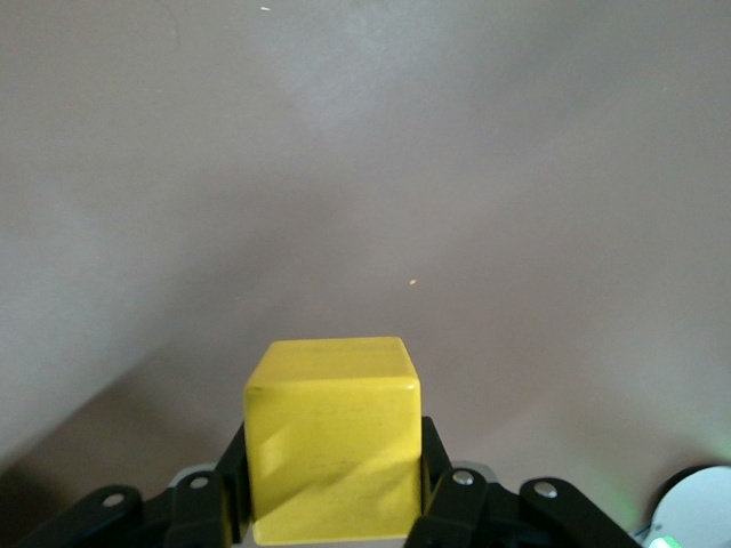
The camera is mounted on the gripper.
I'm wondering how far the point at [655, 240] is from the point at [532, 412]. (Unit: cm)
23.6 cm
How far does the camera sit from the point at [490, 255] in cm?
45.3 cm
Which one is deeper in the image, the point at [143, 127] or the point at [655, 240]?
the point at [655, 240]
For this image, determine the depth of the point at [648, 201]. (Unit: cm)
46.1 cm
